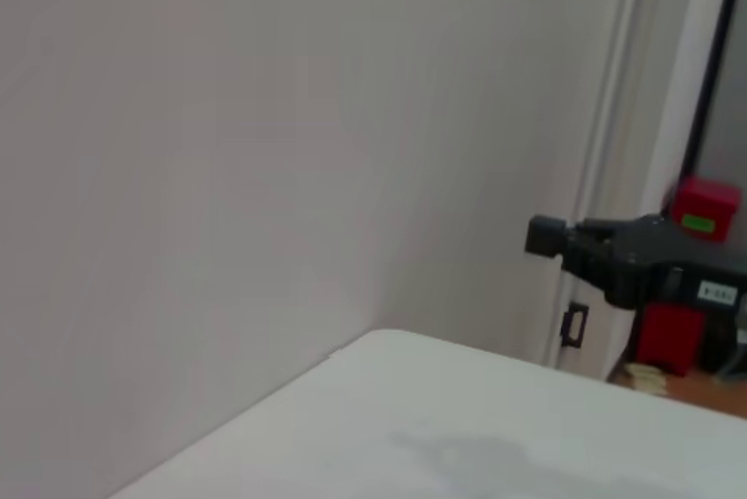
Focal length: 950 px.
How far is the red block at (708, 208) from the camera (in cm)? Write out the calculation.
Real span ≈ 17.8 cm
Edge pixels: (674, 196), (733, 218)
Span in pixels = √((733 - 674)² + (218 - 196)²) = 63 px
Distance from the camera = focal length · real span / span in pixels = 950 · 17.8 / 63 = 268.4 cm
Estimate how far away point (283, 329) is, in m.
0.648
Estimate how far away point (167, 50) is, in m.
0.456
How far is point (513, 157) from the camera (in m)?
1.069
